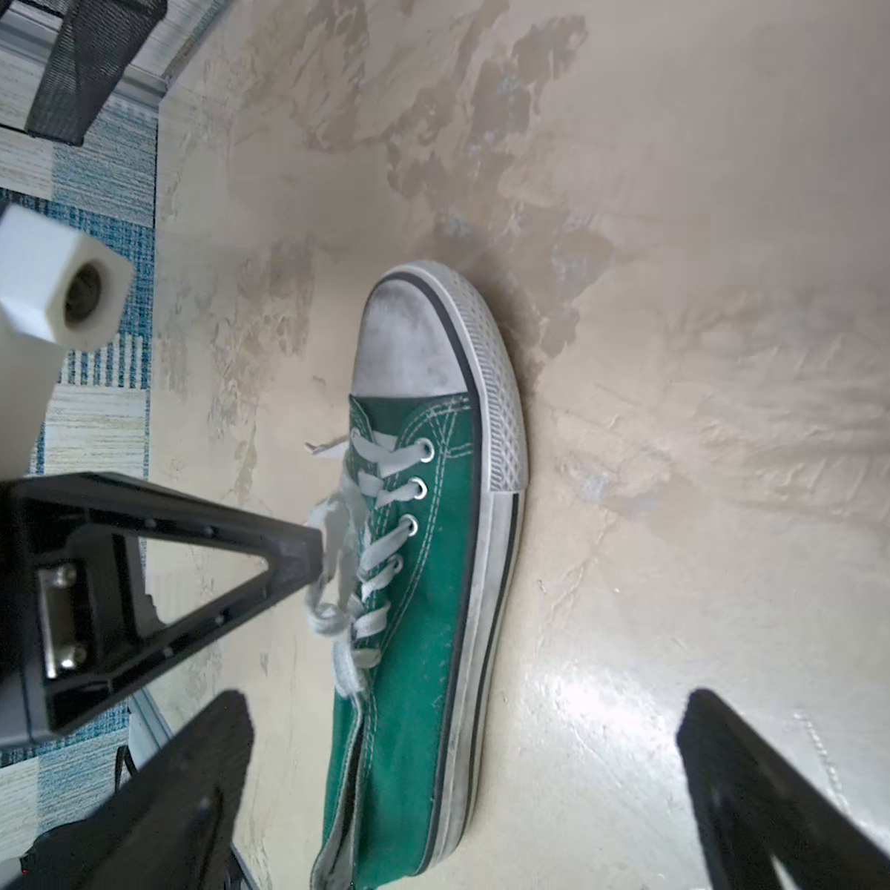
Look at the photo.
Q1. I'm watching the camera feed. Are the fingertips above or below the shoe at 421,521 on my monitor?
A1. Below.

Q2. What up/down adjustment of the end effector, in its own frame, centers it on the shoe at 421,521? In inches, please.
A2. 1.5 inches down.

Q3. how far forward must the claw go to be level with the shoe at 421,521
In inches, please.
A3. Roughly 4.5 inches.

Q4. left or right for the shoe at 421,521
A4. Left!

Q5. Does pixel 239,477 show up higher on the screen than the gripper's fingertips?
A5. Yes.

